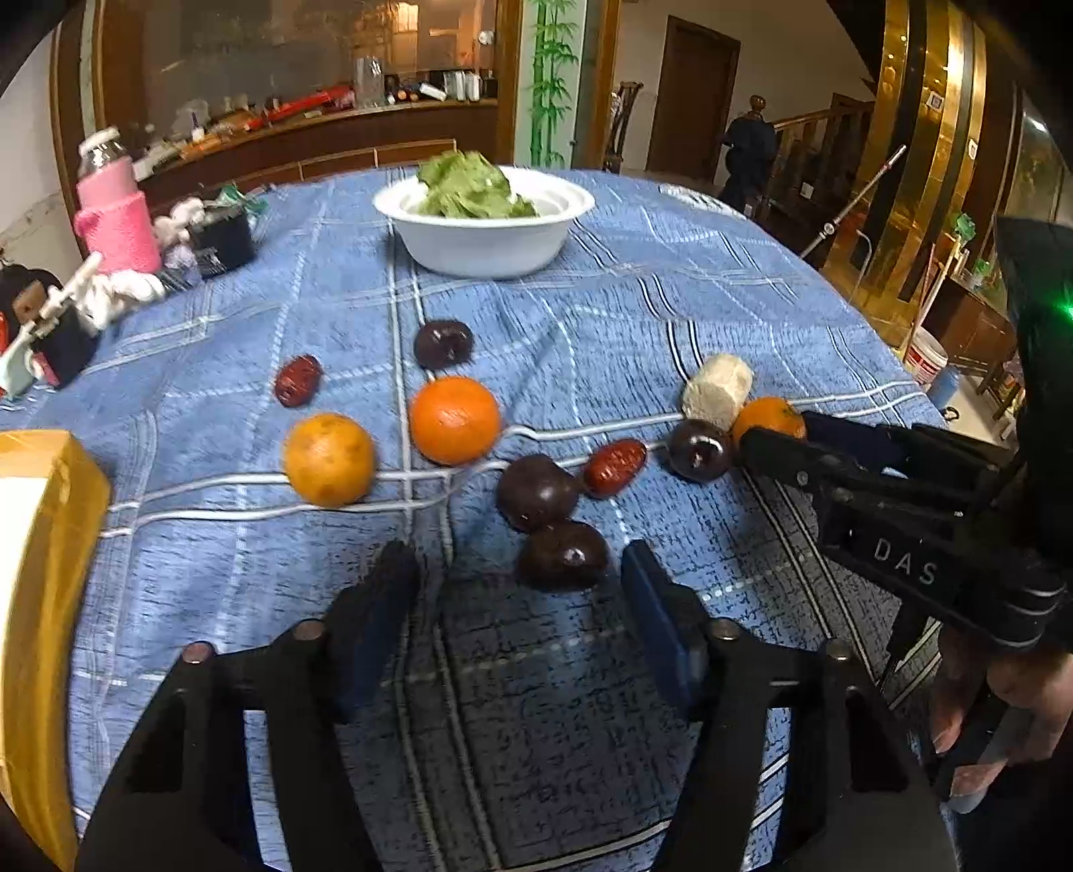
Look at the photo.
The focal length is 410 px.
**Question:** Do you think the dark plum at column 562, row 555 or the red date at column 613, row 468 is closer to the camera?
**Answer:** dark plum

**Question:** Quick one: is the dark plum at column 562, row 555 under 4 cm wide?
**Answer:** yes

